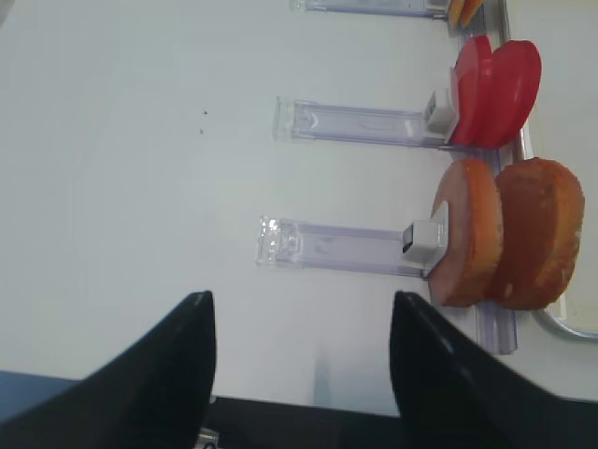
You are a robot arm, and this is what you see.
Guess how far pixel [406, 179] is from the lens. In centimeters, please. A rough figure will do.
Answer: 38 centimeters
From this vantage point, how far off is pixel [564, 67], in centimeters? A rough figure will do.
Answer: 42 centimeters
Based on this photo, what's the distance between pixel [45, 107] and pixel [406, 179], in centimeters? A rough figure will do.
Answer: 32 centimeters
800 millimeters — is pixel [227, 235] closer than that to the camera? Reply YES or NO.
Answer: YES
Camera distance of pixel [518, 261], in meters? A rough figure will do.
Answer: 0.28 meters
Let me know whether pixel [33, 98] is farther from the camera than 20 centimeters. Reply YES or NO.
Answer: YES
